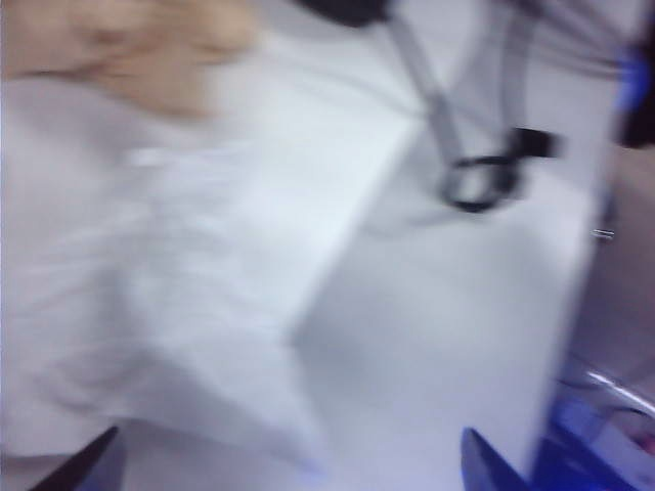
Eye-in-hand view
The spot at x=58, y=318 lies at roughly 16 cm from the camera.
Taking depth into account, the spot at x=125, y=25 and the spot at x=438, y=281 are 18 cm apart.
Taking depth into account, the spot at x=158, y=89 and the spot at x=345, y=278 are 12 cm apart.
